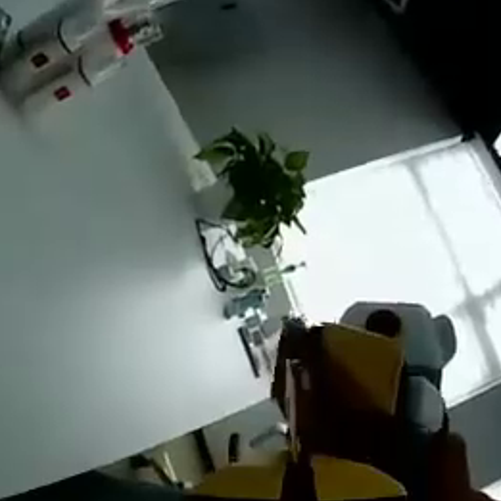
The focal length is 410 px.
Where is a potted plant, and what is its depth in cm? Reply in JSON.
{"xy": [263, 175], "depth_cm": 118.8}
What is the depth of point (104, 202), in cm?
50.1
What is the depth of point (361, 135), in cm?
279.6
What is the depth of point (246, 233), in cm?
134.0
